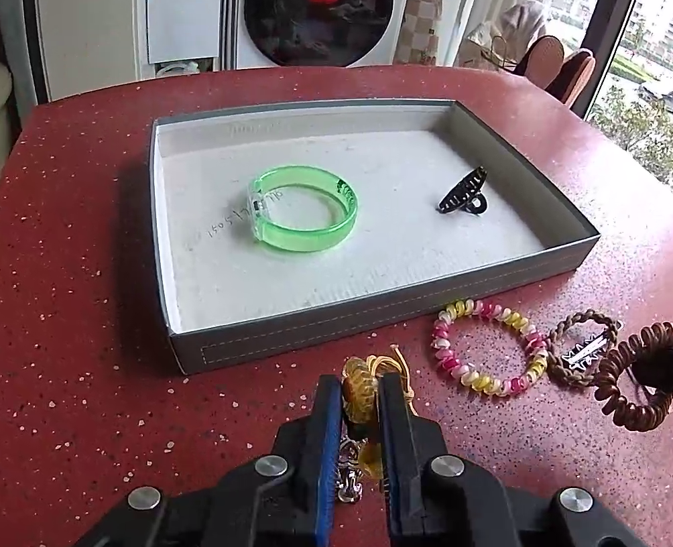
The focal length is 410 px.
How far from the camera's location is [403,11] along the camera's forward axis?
4.016ft

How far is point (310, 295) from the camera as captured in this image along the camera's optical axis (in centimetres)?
23.3

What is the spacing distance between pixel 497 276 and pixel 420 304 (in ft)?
0.176

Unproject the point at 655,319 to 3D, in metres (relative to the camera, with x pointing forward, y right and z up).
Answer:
(0.259, 0.256, -0.036)

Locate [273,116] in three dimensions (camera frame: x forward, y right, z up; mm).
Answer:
(331, -54, 133)

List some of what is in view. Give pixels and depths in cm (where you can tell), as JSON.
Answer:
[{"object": "grey tray", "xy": [354, 314], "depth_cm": 20.3}, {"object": "silver clip", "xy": [585, 347], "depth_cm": 22.7}, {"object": "green bangle", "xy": [306, 210]}, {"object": "brown spiral hair tie", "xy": [636, 382]}]

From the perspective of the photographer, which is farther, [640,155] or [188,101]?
[640,155]

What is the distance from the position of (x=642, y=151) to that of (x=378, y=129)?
185.34 inches

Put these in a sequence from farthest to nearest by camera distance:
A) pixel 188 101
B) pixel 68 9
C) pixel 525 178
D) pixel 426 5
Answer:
pixel 426 5 → pixel 68 9 → pixel 188 101 → pixel 525 178

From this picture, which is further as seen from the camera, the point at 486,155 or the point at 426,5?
the point at 426,5

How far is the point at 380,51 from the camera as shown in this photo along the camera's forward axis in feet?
4.331

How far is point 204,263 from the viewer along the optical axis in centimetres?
24.1

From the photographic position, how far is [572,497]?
0.059 meters

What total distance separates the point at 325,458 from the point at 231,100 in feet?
1.346

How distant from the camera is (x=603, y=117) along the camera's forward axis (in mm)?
3797

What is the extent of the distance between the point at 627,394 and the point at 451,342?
128 mm

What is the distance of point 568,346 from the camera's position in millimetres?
233

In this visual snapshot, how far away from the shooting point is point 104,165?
0.308 m
